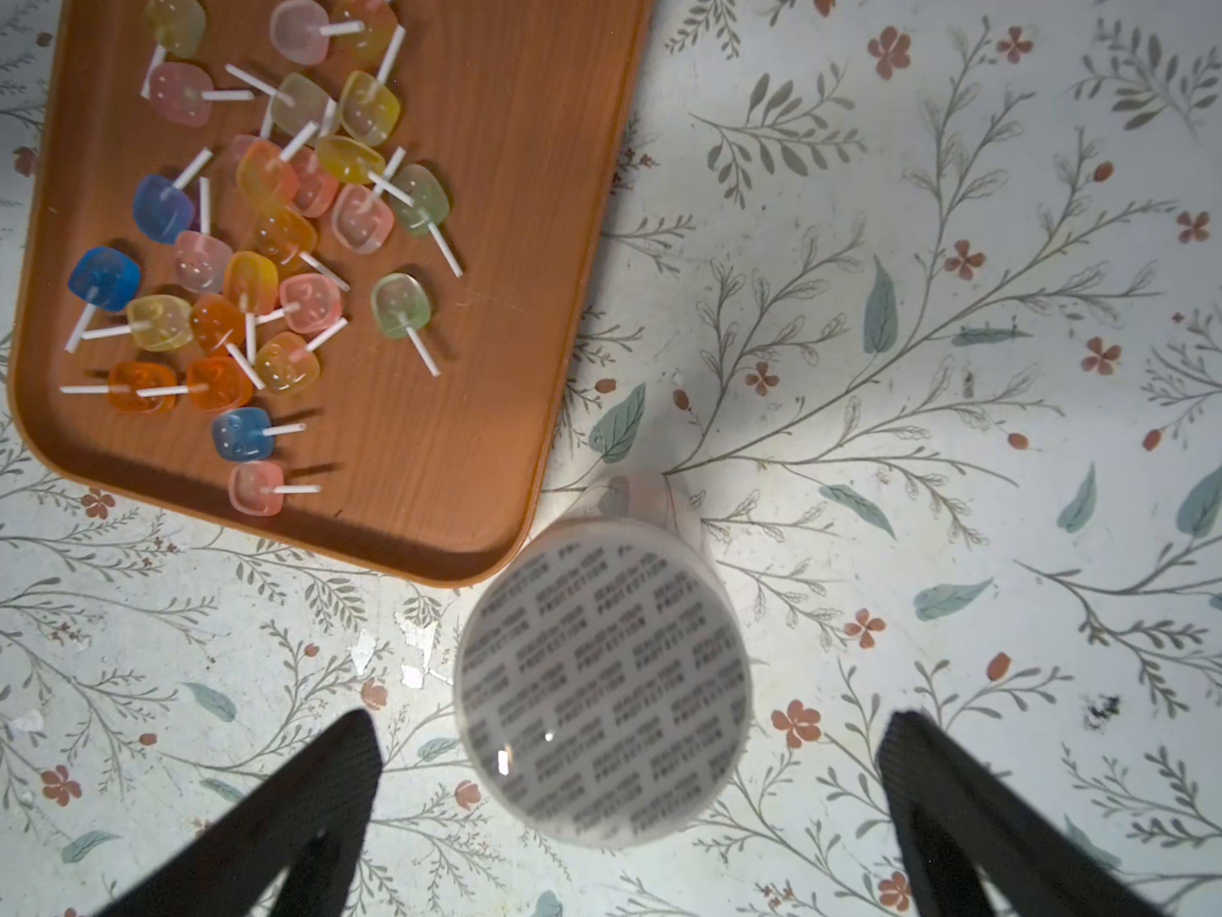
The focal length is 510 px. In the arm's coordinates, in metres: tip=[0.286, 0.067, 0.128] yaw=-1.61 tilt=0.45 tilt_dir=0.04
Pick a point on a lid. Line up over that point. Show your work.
Lid: pixel (602, 660)
Spot straight below the gripper: (641, 743)
Offset right in the picture ≈ -0.008 m
Offset up in the picture ≈ 0.016 m
Picture right, in the arm's axes = (cos(yaw), sin(yaw)) = (cos(-1.61), sin(-1.61)) = (-0.039, -0.999)
Picture up, in the arm's axes = (-sin(yaw), cos(yaw)) = (0.999, -0.039)
Move = offset right × picture right + offset up × picture up = -0.008 × (-0.039, -0.999) + 0.016 × (0.999, -0.039) = (0.016, 0.007) m
Goal = tip + move = (0.286, 0.067) + (0.016, 0.007) = (0.302, 0.074) m
Distance to move = √(0.016² + 0.007²) = 0.017 m
Lined up to begin with (within 0.02 m)? 0.017 < 0.02, so yes
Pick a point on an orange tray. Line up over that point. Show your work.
Orange tray: pixel (424, 453)
Spot straight below the gripper: (641, 743)
Offset right in the picture ≈ -0.095 m
Offset up in the picture ≈ 0.046 m
Picture right, in the arm's axes = (cos(yaw), sin(yaw)) = (cos(-1.61), sin(-1.61)) = (-0.039, -0.999)
Picture up, in the arm's axes = (-sin(yaw), cos(yaw)) = (0.999, -0.039)
Move = offset right × picture right + offset up × picture up = -0.095 × (-0.039, -0.999) + 0.046 × (0.999, -0.039) = (0.050, 0.093) m
Goal = tip + move = (0.286, 0.067) + (0.050, 0.093) = (0.336, 0.160) m
Distance to move = √(0.050² + 0.093²) = 0.106 m
Lined up to begin with (within 0.02 m)? 0.106 ≥ 0.02, so no
